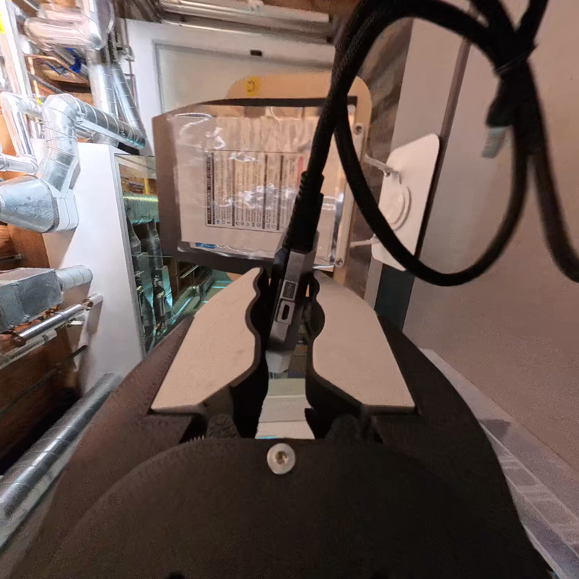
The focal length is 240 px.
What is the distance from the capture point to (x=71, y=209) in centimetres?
229.9

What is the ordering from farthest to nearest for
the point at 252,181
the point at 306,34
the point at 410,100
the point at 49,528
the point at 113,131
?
the point at 306,34, the point at 113,131, the point at 410,100, the point at 252,181, the point at 49,528

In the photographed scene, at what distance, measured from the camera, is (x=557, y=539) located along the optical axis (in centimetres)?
15.2

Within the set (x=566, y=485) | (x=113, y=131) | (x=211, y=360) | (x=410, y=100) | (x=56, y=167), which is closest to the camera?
(x=211, y=360)

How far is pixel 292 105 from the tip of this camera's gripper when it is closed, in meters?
0.350

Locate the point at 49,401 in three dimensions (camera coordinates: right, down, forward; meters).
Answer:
(-2.808, 1.315, 2.843)

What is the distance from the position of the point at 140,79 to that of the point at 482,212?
4.420 m

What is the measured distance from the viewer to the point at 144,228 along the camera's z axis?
4.038 metres

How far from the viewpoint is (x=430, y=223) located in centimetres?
39.1

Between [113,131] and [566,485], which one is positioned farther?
[113,131]

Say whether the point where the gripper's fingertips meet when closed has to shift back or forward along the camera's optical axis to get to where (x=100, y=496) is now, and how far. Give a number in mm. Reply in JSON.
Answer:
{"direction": "back", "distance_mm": 97}

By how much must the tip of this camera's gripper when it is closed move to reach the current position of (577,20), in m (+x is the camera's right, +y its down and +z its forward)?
(0.255, -0.228, 0.071)

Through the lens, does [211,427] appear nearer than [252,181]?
Yes

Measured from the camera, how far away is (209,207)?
0.441m

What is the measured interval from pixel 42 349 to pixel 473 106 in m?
4.033

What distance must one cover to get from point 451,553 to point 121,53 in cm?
463.2

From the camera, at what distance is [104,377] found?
2.875m

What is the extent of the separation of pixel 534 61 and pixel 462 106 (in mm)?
90

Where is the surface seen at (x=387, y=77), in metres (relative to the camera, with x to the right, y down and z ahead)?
(0.799, -1.726, 1.976)

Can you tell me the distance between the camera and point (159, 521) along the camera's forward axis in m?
0.042

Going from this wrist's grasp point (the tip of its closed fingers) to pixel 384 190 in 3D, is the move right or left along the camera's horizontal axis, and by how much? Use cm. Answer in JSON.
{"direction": "right", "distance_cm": 20.6}

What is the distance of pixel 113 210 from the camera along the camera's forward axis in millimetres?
2431

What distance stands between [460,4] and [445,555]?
58.2 cm

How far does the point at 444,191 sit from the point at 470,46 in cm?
18.2

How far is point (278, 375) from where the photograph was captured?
3.768 m

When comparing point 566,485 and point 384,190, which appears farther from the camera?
point 384,190

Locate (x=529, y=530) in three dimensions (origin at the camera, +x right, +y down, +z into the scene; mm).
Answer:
(153, 154, 155)
